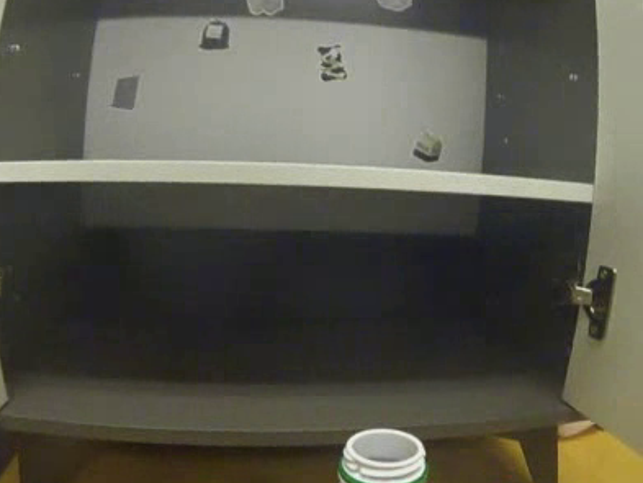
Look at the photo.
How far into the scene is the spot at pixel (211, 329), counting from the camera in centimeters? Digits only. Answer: 51.9
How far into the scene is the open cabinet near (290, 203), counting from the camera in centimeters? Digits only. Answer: 59.1
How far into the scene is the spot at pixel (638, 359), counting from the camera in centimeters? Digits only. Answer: 29.9
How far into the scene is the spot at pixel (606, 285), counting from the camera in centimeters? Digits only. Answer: 34.2
